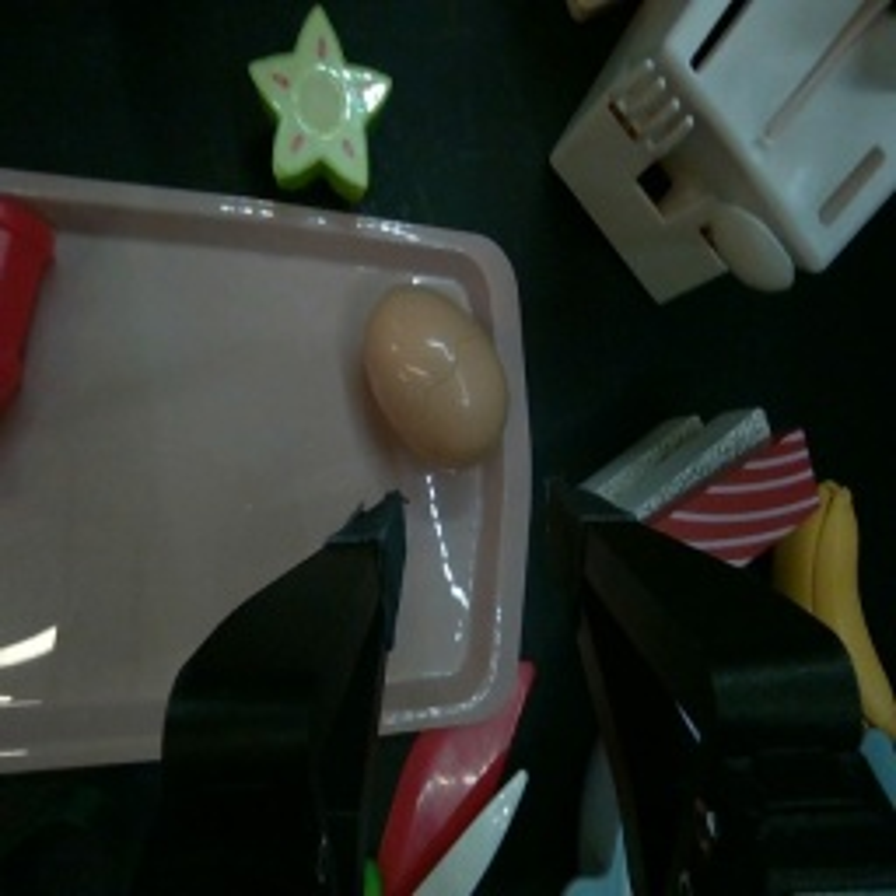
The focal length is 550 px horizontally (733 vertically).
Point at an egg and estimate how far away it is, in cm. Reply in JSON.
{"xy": [439, 369], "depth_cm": 18.4}
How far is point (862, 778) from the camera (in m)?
0.069
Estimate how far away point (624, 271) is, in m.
0.249
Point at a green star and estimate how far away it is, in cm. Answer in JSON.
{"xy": [323, 106], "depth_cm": 18.5}
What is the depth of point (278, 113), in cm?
18.1
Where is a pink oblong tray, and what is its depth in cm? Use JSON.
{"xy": [211, 425], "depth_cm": 19.4}
